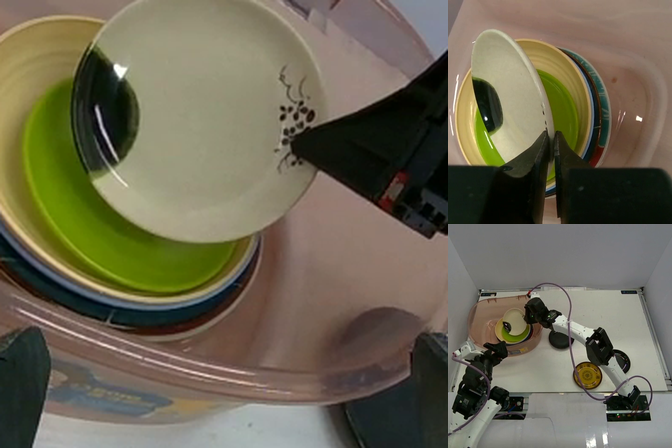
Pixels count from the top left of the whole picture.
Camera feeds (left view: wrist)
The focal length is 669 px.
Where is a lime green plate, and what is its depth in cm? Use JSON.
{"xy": [85, 189], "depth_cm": 38.8}
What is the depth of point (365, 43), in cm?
48.3
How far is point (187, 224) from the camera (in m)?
0.39
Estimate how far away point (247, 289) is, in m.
0.46
